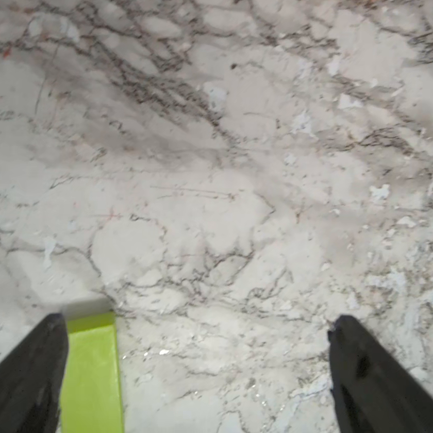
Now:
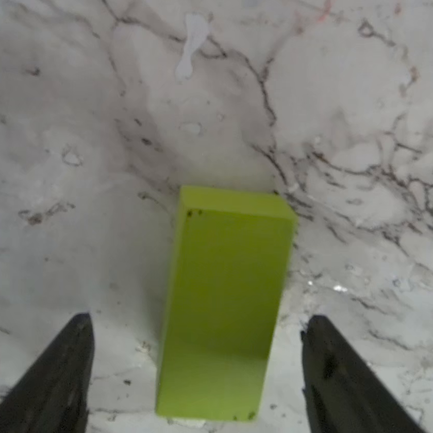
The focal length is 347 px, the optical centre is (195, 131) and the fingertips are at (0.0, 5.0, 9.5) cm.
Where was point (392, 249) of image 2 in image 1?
[185, 320]
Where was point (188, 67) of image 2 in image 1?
[49, 262]
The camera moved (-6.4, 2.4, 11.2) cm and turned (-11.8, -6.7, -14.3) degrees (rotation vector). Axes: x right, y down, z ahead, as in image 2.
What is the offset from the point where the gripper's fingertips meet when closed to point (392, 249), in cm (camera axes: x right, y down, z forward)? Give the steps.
Match in image 1: (185, 320)
Lens distortion: small
Without the rotation = (185, 320) rotated by (11.8, 6.7, 14.3) degrees = (190, 233)
Shift in x = 190 - 392 = -202 px
Pixels from centre = 190 - 195 = -5 px
Depth = (focal length × move right - pixels from centre × move ahead) / shift = (347 × (-6.4) - (-5) × 11.2) / (-202) = (-2220.8 - (-56)) / (-202) = -2164.8 / (-202) = 10.7 cm
Right of the camera ≈ 6.1 cm
Down from the camera ≈ 3.4 cm
From the fingertips = (right, down, depth) - fingertips = (6.1, 3.4, 10.7) - (0.0, 5.0, 9.5) = (6.1, -1.6, 1.2) cm
Would the fingertips close on that exact spot? no
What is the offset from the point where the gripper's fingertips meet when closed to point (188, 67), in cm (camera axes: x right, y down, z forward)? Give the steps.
Match in image 1: (49, 262)
Lens distortion: small
Without the rotation = (49, 262) rotated by (11.8, 6.7, 14.3) degrees = (83, 151)
Shift in x = 83 - 188 = -105 px
Pixels from centre = 83 - 195 = -112 px
Depth = (focal length × move right - pixels from centre × move ahead) / shift = (347 × (-6.4) - (-112) × 11.2) / (-105) = (-2220.8 - (-1254.4)) / (-105) = -966.4 / (-105) = 9.2 cm
Right of the camera = (x - centre x) × depth / focal length = (188 - 195) × 9.2 / 347 = -0.2 cm
Down from the camera = (y - centre y) × depth / focal length = (67 - 131) × 9.2 / 347 = -1.7 cm
From the fingertips = (right, down, depth) - fingertips = (-0.2, -1.7, 9.2) - (0.0, 5.0, 9.5) = (-0.2, -6.7, -0.3) cm
Would the fingertips close on that exact spot? no
